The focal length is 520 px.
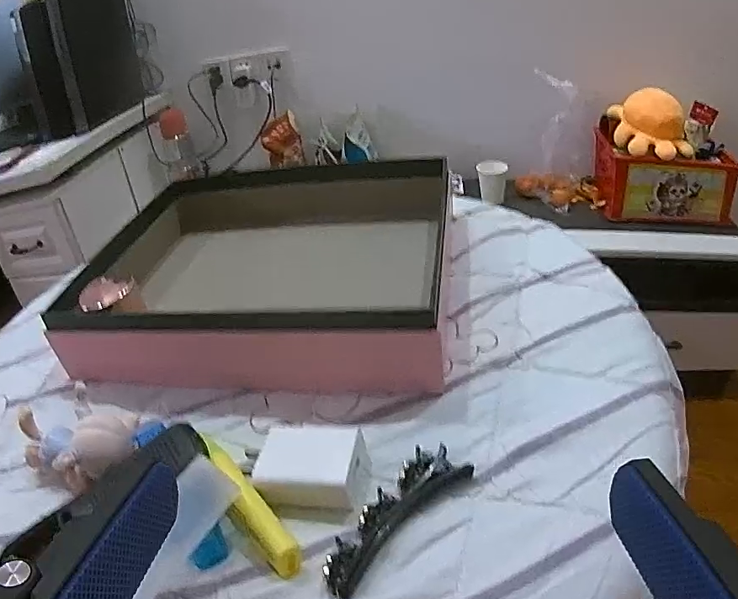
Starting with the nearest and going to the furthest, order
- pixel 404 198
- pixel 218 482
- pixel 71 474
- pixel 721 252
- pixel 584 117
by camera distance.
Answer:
pixel 218 482, pixel 71 474, pixel 404 198, pixel 721 252, pixel 584 117

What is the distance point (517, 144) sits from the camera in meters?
1.24

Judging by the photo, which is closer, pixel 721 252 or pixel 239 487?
pixel 239 487

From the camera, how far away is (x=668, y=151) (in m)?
0.95

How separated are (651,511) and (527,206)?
45.51 inches

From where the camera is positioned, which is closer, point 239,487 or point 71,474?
point 239,487

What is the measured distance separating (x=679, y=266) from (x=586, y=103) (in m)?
0.47

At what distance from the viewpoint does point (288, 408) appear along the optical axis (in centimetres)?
30.4

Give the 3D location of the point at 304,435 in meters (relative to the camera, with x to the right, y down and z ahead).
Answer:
(-0.034, 0.069, 0.259)

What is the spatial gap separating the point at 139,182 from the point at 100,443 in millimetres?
1126

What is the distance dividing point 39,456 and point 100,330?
0.10 m

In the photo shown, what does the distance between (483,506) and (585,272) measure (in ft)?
0.73

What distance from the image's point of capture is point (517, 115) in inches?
47.30

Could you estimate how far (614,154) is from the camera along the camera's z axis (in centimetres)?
101.7

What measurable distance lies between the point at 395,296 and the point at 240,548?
0.696 ft

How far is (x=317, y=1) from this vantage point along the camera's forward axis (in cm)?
113.0

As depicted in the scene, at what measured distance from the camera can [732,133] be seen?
108.5 centimetres

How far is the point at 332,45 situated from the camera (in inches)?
46.95

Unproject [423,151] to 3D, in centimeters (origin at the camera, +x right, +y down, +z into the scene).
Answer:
(13.9, -38.2, 130.1)

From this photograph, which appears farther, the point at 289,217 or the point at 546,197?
the point at 546,197

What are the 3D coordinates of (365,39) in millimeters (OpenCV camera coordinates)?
(-13, -641, 1170)

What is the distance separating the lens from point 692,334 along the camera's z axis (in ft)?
3.40

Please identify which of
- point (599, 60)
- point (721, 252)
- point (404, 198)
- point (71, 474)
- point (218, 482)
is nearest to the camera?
point (218, 482)
